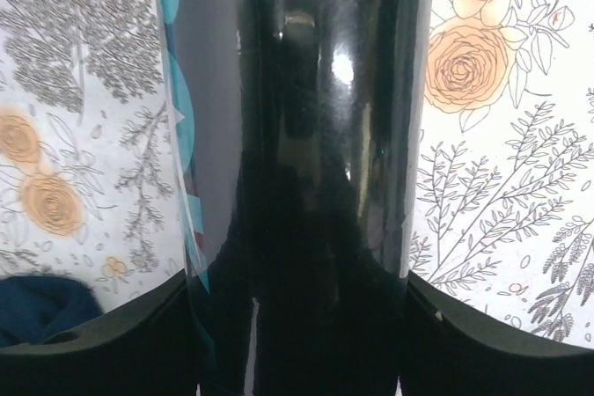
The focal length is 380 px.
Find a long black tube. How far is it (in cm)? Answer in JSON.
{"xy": [295, 88], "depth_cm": 7.4}
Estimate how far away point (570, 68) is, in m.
0.163
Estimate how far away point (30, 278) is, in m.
0.243
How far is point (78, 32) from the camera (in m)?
0.184
